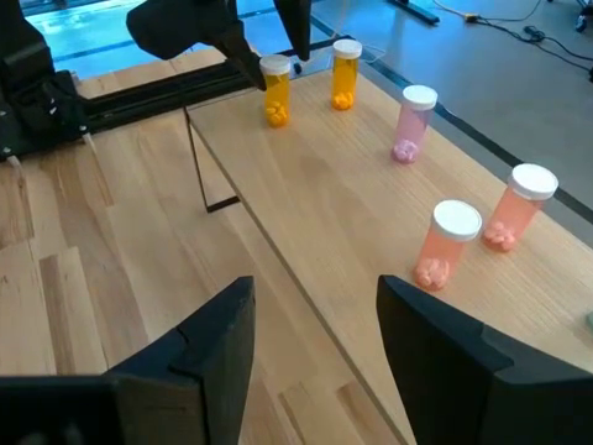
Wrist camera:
> If the camera had to dodge the round white cap @ [456, 216], which way should it dodge, left or right?
left
> Suppose wrapping paper unrolled sideways across the frame reached the pink bottle @ [420, 98] first and the small bottle @ [533, 183] second. Which edge, left or right, did it start at?
left
> To make the pink bottle @ [420, 98] bump the small bottle @ [533, 183] by a sideways shove, should the shove go rightward or leftward, as the camera sees it?
rightward
